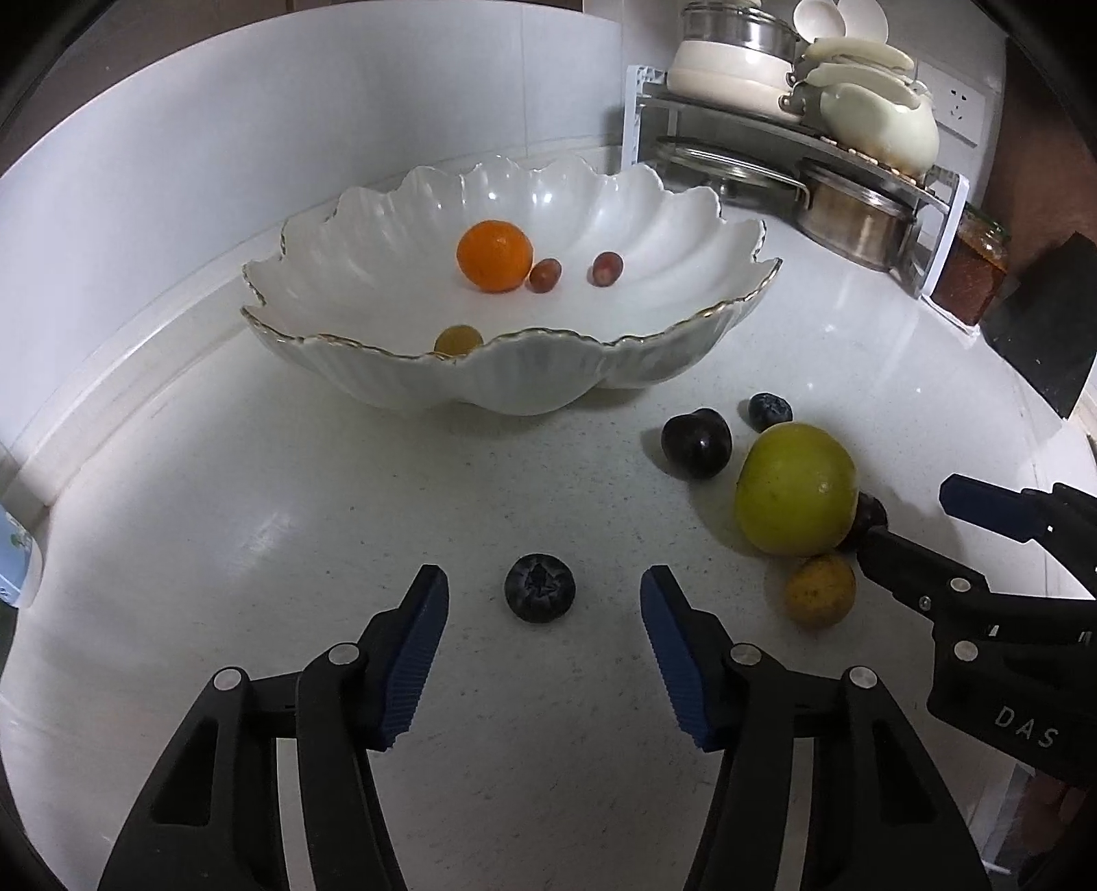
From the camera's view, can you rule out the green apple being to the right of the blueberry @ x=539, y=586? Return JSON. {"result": "no"}
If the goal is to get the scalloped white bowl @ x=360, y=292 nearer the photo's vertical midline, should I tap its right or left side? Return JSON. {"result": "left"}
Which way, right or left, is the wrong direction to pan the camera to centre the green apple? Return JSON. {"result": "left"}
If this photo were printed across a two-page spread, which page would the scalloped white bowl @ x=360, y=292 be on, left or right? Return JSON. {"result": "left"}
